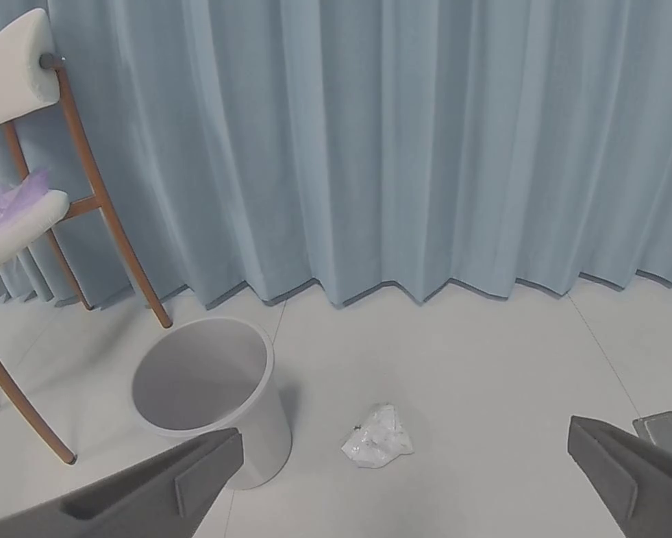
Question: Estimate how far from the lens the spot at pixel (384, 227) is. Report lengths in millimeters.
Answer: Maybe 841 mm.

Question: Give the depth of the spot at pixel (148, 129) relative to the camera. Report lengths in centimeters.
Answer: 70.4 cm, roughly.

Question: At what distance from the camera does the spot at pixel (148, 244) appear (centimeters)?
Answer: It's 93.0 cm away.

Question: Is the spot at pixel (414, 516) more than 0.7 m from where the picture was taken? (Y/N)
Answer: N

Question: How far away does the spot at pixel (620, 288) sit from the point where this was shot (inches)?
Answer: I'd say 29.6 in.

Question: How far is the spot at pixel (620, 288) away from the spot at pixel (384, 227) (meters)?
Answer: Roughly 0.660 m.

